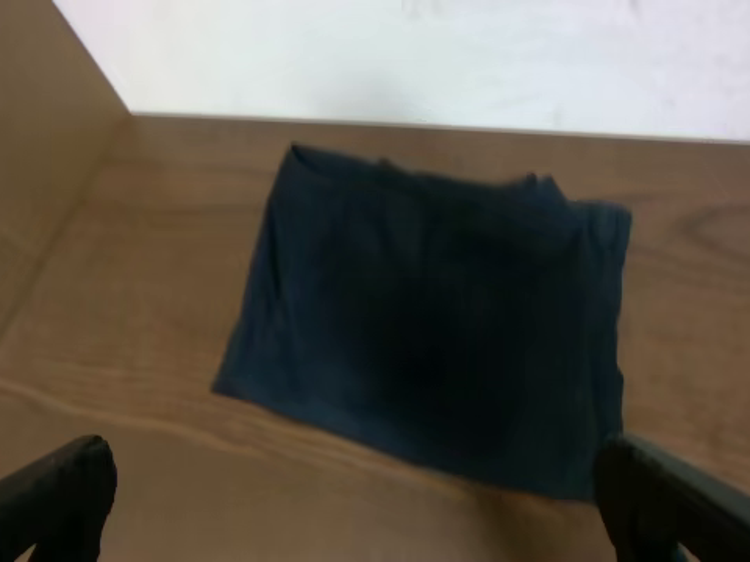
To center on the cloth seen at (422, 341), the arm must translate right.
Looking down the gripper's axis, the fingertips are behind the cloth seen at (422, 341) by 25.4 cm.
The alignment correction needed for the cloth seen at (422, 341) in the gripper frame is 5.0 cm to the right and 13.7 cm down.
